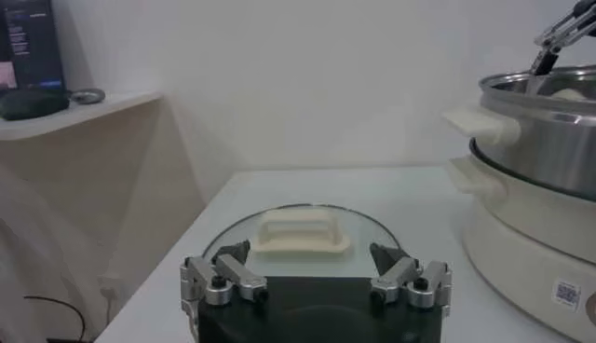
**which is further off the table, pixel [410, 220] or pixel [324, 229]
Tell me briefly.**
Of pixel [410, 220] and pixel [324, 229], pixel [324, 229] is higher.

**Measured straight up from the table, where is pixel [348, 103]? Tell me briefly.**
Measured up from the table, pixel [348, 103] is at 14.2 cm.

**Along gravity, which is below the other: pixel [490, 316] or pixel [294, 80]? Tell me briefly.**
The one that's lower is pixel [490, 316].

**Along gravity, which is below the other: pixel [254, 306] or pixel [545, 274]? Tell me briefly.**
The one that's lower is pixel [545, 274].

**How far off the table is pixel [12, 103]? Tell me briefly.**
Pixel [12, 103] is 23.8 cm above the table.

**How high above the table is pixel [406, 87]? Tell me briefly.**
Pixel [406, 87] is 16.8 cm above the table.

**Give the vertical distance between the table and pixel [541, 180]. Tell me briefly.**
Measured up from the table, pixel [541, 180] is at 15.5 cm.

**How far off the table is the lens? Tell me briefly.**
The camera is 29.0 cm above the table.

